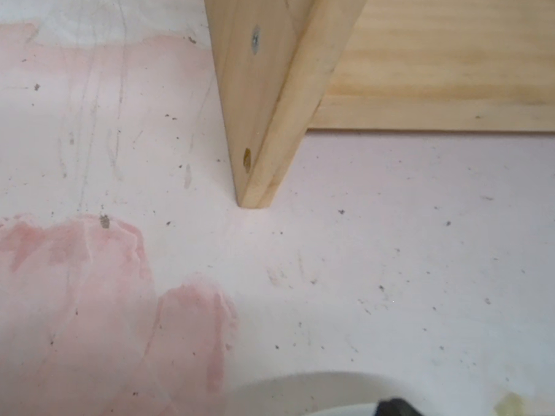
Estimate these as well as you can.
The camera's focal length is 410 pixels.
the spot at pixel column 64, row 408 camera range (cm): 12.8
straight-line distance the spot at pixel column 340, row 254 to the spot at pixel column 186, row 227 (cm): 6.8
the spot at pixel column 323, row 261 camera distance (cm): 18.9
the spot at pixel column 340, row 254 camera depth (cm): 19.3
the spot at pixel column 186, row 227 range from camera (cm): 17.7
